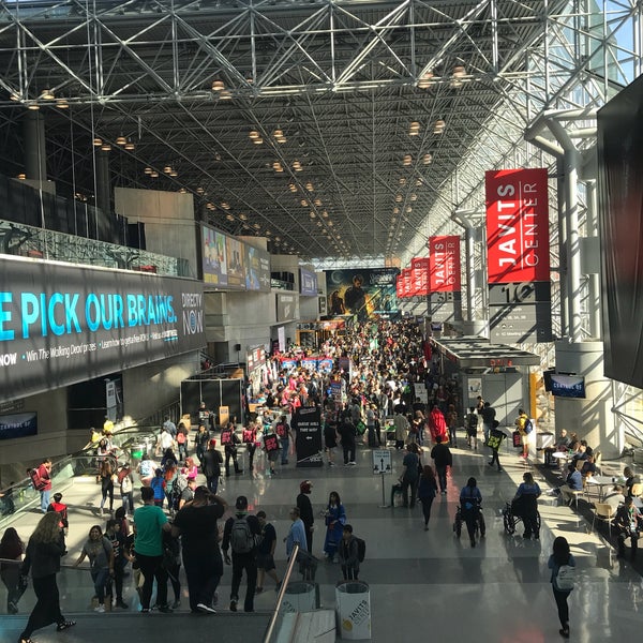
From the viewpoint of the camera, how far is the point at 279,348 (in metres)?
42.9

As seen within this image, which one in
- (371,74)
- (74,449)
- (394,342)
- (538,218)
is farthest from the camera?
(394,342)

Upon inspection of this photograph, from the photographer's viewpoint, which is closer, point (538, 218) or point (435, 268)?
point (538, 218)

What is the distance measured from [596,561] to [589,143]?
1614 cm

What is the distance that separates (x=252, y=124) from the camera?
107 ft

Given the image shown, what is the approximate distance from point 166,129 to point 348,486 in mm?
23425

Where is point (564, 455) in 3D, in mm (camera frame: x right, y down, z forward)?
(4954, 2745, 14859)

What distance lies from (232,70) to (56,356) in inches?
390

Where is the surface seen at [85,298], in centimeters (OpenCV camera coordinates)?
(-462, -45, 1424)

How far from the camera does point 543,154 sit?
3167 centimetres

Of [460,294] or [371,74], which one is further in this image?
[460,294]

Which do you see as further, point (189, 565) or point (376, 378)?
point (376, 378)

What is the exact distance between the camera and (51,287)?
12.7 meters

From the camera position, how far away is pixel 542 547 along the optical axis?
10.6m

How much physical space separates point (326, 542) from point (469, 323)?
30.9 meters

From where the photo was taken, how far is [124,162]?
41.3m

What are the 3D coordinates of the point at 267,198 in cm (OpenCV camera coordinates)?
(-405, -919, 5453)

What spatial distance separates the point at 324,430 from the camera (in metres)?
18.6

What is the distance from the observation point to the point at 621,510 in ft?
34.5

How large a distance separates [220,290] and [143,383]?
9.54m

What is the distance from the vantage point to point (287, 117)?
107 feet

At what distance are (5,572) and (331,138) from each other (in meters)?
33.0

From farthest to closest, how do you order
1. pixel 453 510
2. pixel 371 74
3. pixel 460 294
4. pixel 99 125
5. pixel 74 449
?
pixel 460 294, pixel 99 125, pixel 371 74, pixel 74 449, pixel 453 510
